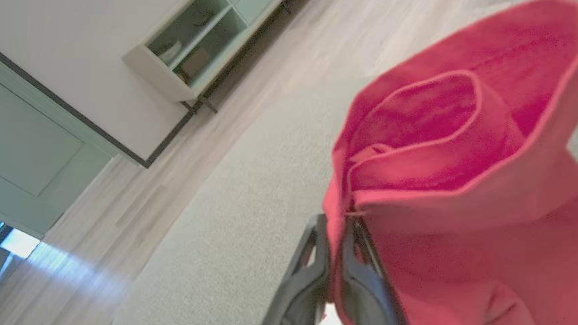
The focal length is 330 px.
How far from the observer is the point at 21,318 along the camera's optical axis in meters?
2.022

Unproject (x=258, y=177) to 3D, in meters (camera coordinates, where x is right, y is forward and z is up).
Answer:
(-0.038, 0.430, -0.020)

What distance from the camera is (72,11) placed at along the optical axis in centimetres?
185.6

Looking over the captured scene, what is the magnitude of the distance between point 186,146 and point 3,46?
3.022ft

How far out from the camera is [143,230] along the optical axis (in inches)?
65.43

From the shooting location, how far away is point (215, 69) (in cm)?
204.2

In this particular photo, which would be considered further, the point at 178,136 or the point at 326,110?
the point at 178,136

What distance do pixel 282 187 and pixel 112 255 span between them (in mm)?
1649

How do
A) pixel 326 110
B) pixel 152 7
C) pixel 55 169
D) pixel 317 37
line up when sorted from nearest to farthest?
1. pixel 326 110
2. pixel 317 37
3. pixel 152 7
4. pixel 55 169

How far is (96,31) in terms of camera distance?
192.2 centimetres

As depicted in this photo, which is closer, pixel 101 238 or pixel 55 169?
pixel 101 238

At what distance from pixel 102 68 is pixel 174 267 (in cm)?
185.5

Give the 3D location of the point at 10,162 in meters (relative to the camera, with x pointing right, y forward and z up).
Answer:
(-1.739, 2.259, -0.009)

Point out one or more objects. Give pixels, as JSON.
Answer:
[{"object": "cuff", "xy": [465, 130]}]

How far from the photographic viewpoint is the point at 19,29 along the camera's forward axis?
175.0cm

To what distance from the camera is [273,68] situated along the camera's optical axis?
1.933 metres

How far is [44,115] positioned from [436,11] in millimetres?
2384

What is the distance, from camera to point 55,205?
7.999 ft
